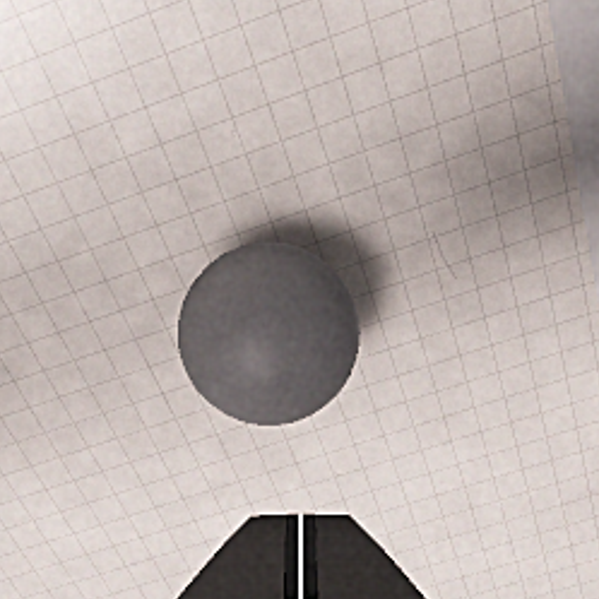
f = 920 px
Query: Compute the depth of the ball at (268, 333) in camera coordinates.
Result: 10.3 in
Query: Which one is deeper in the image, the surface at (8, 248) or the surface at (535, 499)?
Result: The surface at (535, 499)
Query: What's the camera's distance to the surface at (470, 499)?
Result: 14.1 in
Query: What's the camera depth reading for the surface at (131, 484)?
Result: 13.5 in
